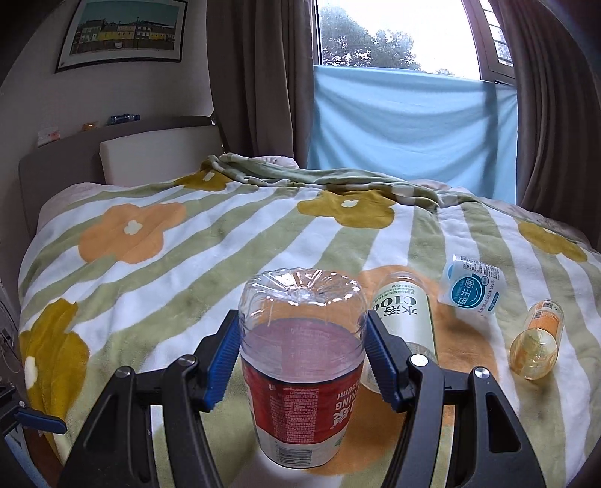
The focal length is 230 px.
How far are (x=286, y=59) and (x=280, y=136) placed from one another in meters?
0.412

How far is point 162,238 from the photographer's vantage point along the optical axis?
17.14 inches

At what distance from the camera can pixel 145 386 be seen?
0.060m

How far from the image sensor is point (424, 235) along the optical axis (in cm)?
41.6

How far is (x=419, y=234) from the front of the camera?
0.419 meters

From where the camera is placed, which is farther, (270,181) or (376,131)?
(376,131)

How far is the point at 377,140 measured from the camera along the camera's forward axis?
3.185 ft

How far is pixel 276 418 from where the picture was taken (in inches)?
3.73

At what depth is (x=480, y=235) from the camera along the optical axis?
36.7cm

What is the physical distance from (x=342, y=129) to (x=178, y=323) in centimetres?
112.1

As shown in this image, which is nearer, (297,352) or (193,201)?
(297,352)

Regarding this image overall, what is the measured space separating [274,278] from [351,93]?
3.842 feet

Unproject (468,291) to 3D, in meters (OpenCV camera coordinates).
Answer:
(0.182, 0.038, 0.200)

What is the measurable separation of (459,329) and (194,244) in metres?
0.461

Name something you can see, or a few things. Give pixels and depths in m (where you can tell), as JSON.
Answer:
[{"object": "flowered blanket", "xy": [158, 270], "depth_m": 0.345}, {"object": "small amber bottle", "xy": [537, 338]}, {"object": "green-label bottle cup", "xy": [406, 323], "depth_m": 0.152}]

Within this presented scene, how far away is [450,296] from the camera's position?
215 millimetres

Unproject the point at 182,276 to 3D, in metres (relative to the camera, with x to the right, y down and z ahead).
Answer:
(-0.186, 0.032, 0.331)

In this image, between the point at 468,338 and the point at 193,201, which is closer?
the point at 468,338
